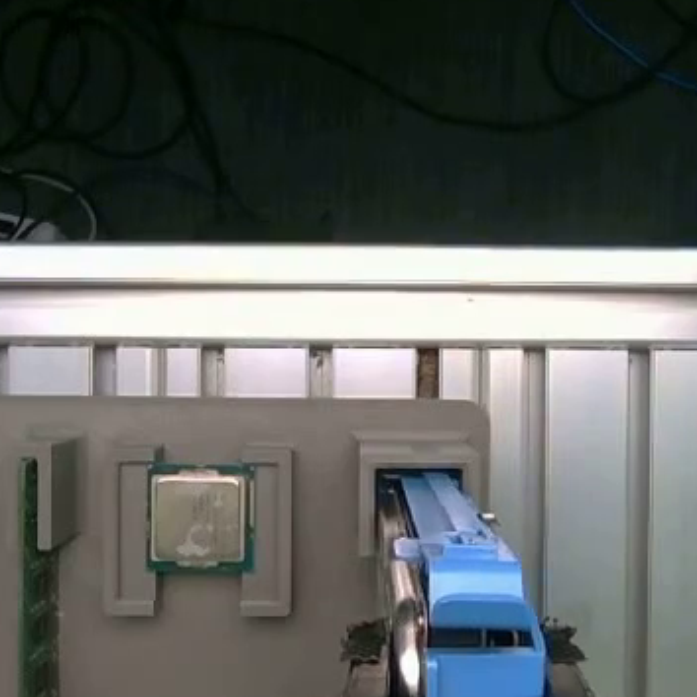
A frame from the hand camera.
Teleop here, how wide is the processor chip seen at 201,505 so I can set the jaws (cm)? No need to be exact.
3
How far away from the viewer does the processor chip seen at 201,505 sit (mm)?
267
